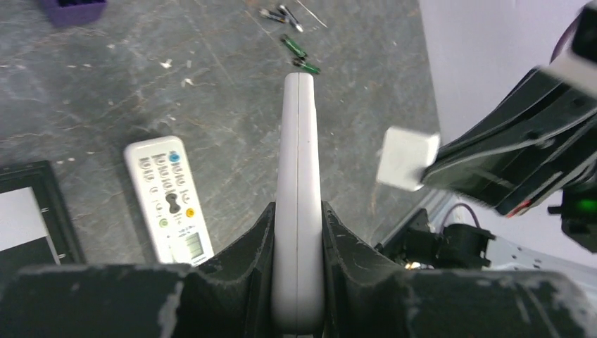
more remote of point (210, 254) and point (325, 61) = Point (325, 61).
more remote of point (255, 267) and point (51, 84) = Point (51, 84).
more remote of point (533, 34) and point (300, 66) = Point (533, 34).
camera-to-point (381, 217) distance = 55.1 cm.
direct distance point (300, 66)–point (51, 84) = 27.1 cm.
